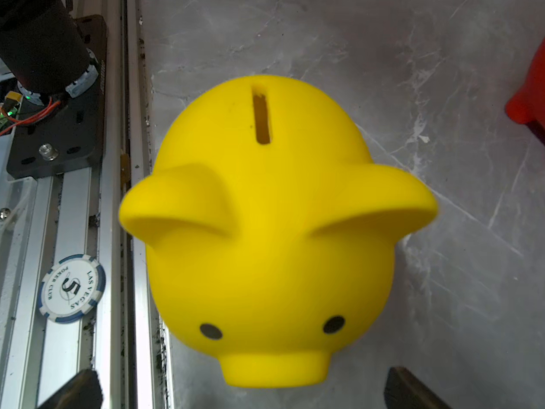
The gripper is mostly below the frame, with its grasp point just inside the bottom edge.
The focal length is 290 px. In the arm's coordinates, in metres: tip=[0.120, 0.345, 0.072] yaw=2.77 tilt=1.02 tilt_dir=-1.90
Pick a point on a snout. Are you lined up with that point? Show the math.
Snout: at (275, 367)
Going straight down, the gripper lands at: (245, 385)
Error right in the picture ≈ 0.010 m
Error up in the picture ≈ 0.005 m
Picture right, in the arm's axes = (cos(yaw), sin(yaw)) = (cos(2.77), sin(2.77)) = (-0.932, 0.363)
Picture up, in the arm's axes = (-sin(yaw), cos(yaw)) = (-0.363, -0.932)
Move = error right × picture right + error up × picture up = 0.010 × (-0.932, 0.363) + 0.005 × (-0.363, -0.932) = (-0.011, -0.001) m
Goal = tip + move = (0.120, 0.345) + (-0.011, -0.001) = (0.109, 0.344) m
Length of the move = √((-0.011)² + (-0.001)²) = 0.011 m
Lined up (within 0.02 m)? 0.011 < 0.02, so yes
